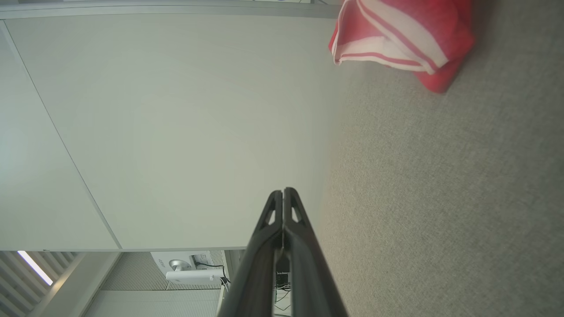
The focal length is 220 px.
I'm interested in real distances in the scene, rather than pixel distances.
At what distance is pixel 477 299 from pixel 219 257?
120.5 centimetres

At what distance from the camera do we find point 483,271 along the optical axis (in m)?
0.135

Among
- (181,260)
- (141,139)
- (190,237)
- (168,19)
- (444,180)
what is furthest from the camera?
(181,260)

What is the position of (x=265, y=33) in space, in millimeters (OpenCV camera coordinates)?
(-44, -412, 619)

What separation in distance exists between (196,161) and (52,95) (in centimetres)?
46.3

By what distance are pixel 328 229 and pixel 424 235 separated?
27.2 cm

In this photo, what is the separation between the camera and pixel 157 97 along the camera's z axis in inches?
26.49

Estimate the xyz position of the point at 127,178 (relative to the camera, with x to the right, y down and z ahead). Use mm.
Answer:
(-559, 8, 781)

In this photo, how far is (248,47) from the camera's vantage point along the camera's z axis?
0.634m

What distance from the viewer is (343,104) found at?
0.370 metres

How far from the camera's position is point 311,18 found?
60.8 cm

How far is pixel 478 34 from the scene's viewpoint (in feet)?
0.431

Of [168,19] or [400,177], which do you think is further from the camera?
[168,19]

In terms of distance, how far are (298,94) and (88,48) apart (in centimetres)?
61.5

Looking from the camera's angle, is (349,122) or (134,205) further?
(134,205)

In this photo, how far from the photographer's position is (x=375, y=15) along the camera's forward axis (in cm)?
14.4

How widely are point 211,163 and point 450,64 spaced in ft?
2.506

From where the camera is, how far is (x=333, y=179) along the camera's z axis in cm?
41.6

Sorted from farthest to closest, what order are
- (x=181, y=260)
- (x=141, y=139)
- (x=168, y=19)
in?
(x=181, y=260), (x=141, y=139), (x=168, y=19)

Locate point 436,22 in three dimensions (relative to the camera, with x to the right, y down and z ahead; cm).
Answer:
(9.2, -9.1, 12.3)

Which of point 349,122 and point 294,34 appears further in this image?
point 294,34

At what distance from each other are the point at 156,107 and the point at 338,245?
26.51 inches

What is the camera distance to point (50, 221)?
0.845 m
